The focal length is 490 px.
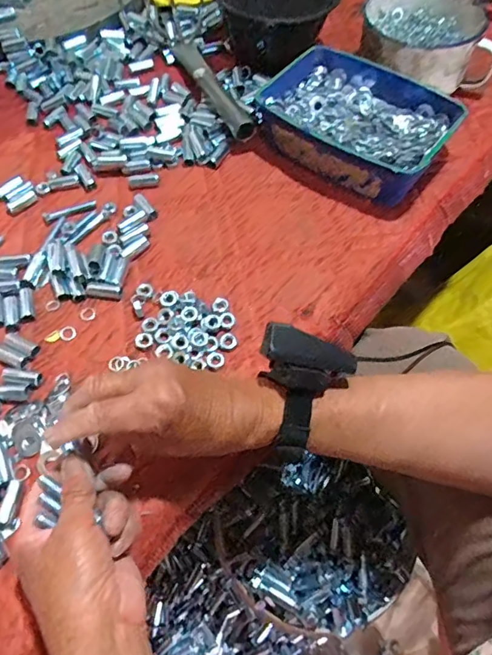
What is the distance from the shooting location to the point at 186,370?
1.145 ft

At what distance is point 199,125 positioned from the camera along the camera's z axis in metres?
0.59

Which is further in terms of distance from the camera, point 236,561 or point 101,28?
point 101,28

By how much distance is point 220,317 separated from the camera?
0.47 meters

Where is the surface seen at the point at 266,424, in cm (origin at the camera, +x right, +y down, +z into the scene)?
(1.5, 7.2, 36.1)

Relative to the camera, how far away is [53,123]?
0.60 m

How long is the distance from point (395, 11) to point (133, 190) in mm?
424

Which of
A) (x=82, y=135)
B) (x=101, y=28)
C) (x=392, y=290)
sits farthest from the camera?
(x=101, y=28)

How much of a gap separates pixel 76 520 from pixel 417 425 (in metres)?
0.25

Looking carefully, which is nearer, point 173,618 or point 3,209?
point 3,209

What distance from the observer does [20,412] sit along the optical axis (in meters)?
0.43

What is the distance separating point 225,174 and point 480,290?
0.51 metres

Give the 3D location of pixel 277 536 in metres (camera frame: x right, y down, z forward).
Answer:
(0.037, 0.240, 0.560)

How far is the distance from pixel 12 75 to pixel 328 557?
72.2 cm

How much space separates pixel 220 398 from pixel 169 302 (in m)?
0.15

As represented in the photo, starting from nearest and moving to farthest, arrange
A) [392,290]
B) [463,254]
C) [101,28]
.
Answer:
[392,290] < [101,28] < [463,254]

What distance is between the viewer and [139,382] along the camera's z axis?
327mm

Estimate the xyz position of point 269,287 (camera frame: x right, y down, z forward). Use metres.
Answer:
(0.024, -0.040, 0.491)

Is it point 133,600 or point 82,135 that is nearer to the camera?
point 133,600

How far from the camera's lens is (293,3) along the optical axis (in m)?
0.62

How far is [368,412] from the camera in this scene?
1.213 ft

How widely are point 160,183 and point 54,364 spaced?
242 millimetres

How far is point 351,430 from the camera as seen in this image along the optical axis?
370mm
